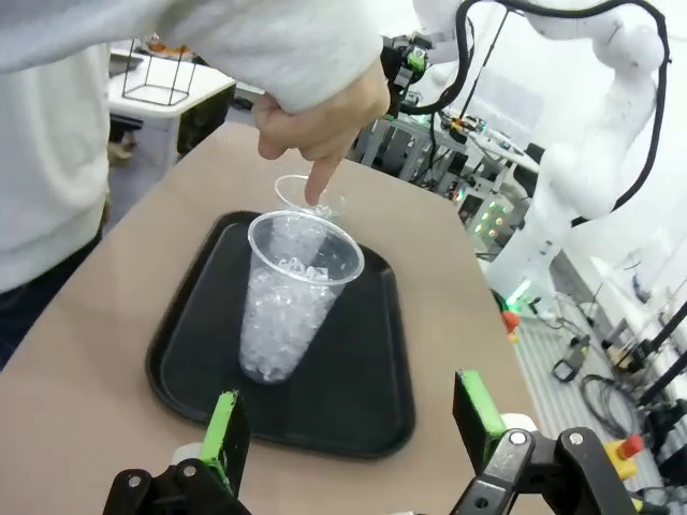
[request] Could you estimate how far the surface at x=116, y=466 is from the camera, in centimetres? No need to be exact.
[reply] 24
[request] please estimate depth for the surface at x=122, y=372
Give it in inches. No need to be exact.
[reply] 12
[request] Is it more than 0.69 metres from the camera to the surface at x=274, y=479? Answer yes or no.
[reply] no
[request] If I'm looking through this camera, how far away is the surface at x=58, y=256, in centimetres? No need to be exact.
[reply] 41
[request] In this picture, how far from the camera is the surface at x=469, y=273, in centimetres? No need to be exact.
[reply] 68
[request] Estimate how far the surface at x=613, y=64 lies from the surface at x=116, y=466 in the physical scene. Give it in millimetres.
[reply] 969
